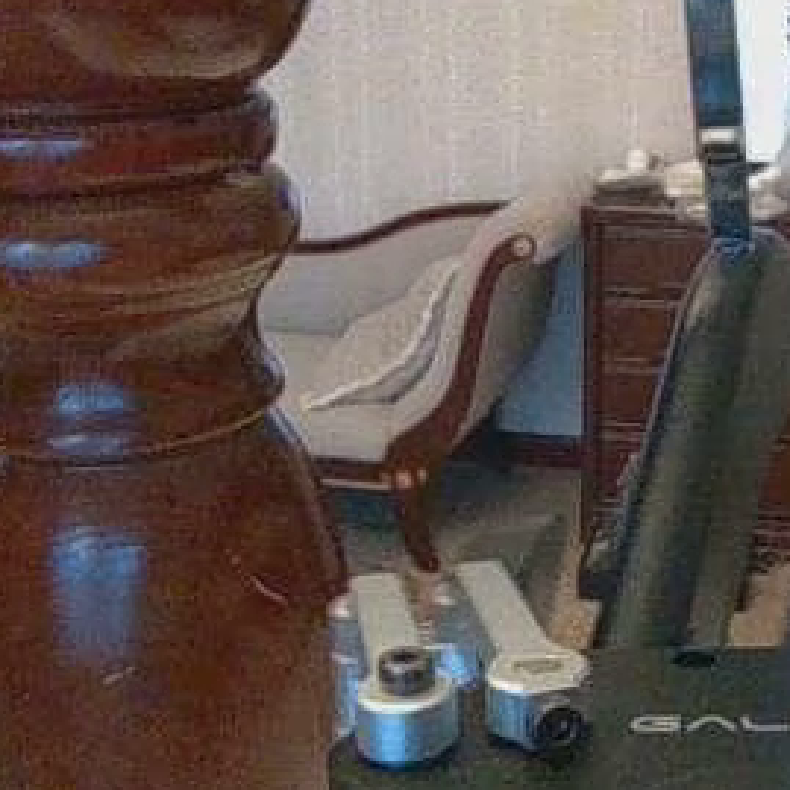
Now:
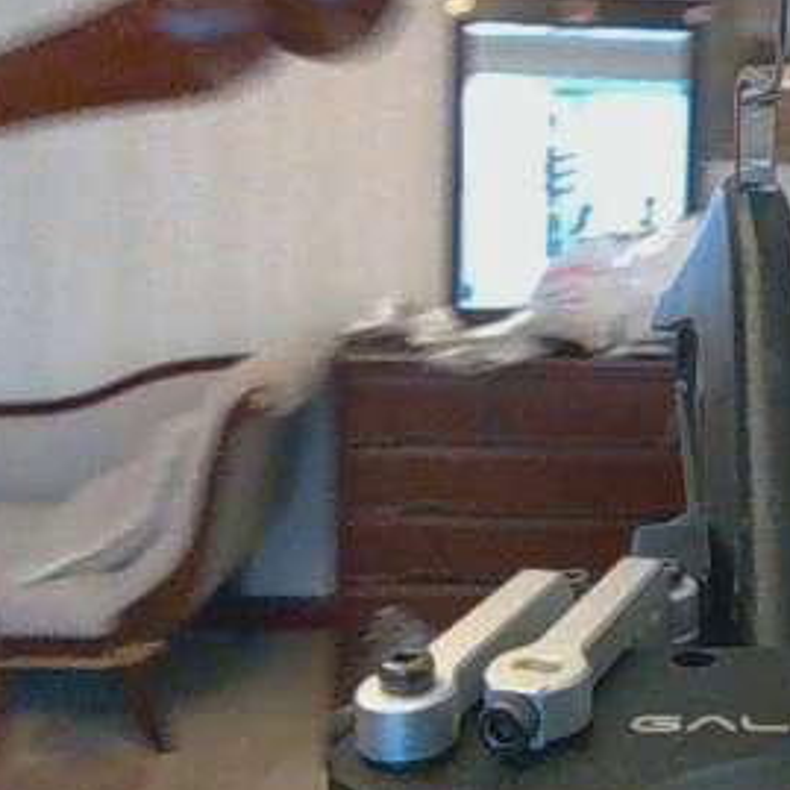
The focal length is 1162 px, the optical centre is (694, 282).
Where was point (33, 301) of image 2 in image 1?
[312, 145]
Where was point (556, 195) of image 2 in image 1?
out of view
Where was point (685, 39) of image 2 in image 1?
out of view
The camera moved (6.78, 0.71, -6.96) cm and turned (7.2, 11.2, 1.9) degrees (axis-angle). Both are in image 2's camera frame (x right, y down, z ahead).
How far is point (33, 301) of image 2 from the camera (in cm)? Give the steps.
In image 1: (312, 145)
Lens distortion: small
With the camera's turn undone = (312, 145) rotated by (-7.2, -11.2, -1.9) degrees = (40, 304)
Parallax in x = 40 − 33 = 7 px, too small to triangulate
Estimated depth ≈ 318.3 cm
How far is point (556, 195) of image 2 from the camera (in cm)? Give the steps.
In image 1: out of view, so can't triangulate
Estimated depth ≈ 327.1 cm
